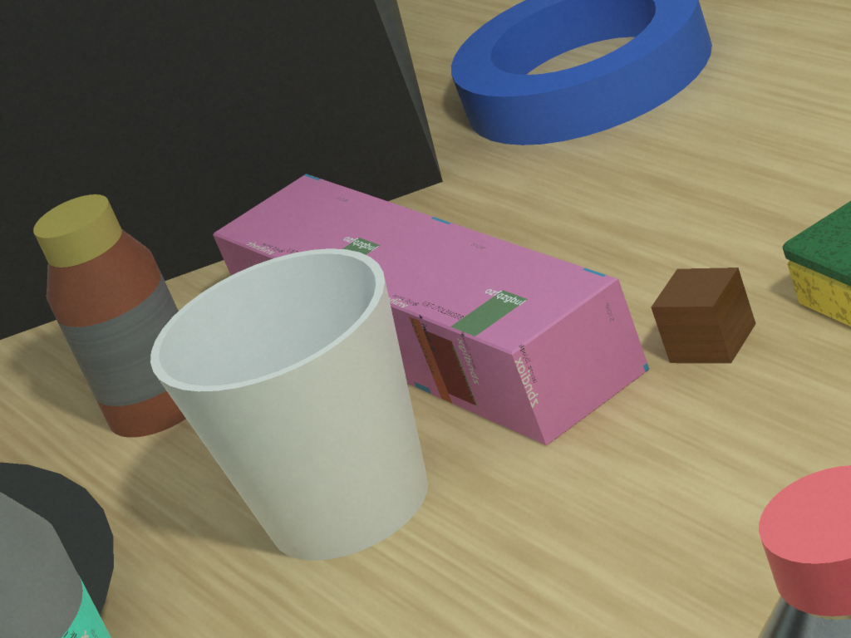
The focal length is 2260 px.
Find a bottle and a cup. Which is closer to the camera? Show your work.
Bottle: pixel (109, 311), depth ≈ 83.6 cm
Cup: pixel (308, 417), depth ≈ 71.1 cm
Depths: 71.1 < 83.6
Closer to the camera: cup
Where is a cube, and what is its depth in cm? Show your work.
Location: (704, 315)
Edge pixels: (654, 317), (753, 315)
Size in the image = √((753 - 654)² + (317 - 315)²) = 99 px
Physical size ≈ 3.6 cm
Depth = focal length × physical size / size in the image = 2260 × 3.6 / 99 = 82.2 cm
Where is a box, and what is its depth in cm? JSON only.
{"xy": [464, 305], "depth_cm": 78.2}
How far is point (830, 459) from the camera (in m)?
0.70
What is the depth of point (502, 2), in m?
1.11
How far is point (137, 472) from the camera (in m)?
0.84
